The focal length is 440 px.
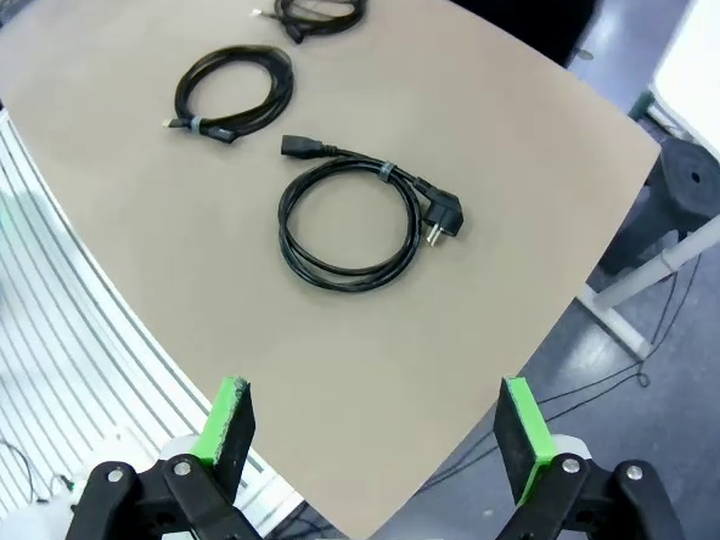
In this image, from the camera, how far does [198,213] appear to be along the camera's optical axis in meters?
0.461

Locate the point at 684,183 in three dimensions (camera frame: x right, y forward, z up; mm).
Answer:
(896, 973, 244)

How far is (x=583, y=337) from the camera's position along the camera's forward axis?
4.112ft

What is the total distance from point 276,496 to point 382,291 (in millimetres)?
300

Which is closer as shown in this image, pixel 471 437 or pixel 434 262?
pixel 434 262

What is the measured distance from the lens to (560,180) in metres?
0.461

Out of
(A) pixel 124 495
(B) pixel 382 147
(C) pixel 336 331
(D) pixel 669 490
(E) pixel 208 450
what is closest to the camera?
(A) pixel 124 495

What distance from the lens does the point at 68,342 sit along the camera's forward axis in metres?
0.567

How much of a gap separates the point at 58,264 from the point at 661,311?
1668 millimetres

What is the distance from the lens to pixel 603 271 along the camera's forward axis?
136.4cm

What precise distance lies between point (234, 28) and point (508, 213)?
18.31 inches

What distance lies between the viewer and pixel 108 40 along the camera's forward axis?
58.2cm

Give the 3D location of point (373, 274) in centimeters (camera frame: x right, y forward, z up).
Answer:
(1.3, 42.5, -0.4)

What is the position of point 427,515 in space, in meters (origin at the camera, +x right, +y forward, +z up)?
(0.189, 1.093, -0.683)

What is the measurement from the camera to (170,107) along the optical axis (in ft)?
1.693

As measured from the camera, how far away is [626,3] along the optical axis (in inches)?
70.40

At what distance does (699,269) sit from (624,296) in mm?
556

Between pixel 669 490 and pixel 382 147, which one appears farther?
pixel 669 490

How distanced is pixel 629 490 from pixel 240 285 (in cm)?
39.7

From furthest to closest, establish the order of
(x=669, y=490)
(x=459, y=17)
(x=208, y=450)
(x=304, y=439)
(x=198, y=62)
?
1. (x=669, y=490)
2. (x=459, y=17)
3. (x=198, y=62)
4. (x=304, y=439)
5. (x=208, y=450)

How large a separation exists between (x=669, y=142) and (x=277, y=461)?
1.283 metres

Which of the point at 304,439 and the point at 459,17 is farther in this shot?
the point at 459,17

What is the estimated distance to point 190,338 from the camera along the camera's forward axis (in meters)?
0.415
